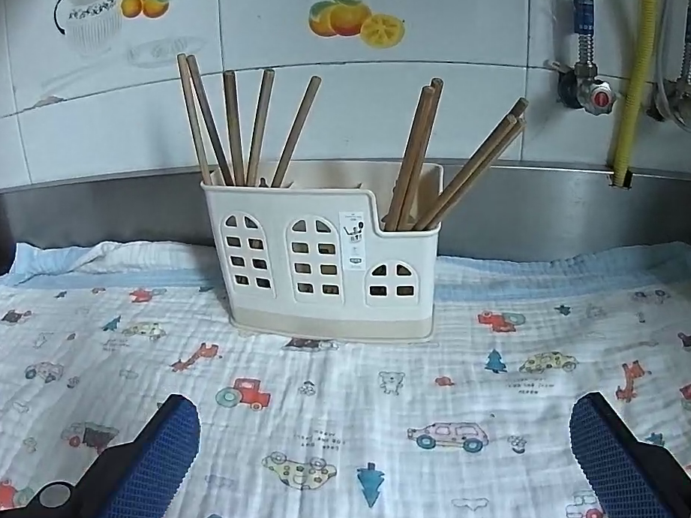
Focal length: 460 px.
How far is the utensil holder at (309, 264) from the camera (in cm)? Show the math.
Actual span ≈ 18.8 cm
Edge pixels: (217, 251), (437, 251)
Span in pixels = 437 - 217 = 220 px
Distance = focal length * actual span / span in pixels = 460 * 18.8 / 220 = 39.3 cm
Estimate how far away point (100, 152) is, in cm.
50.1
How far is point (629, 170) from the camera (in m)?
0.48
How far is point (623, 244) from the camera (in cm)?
51.9
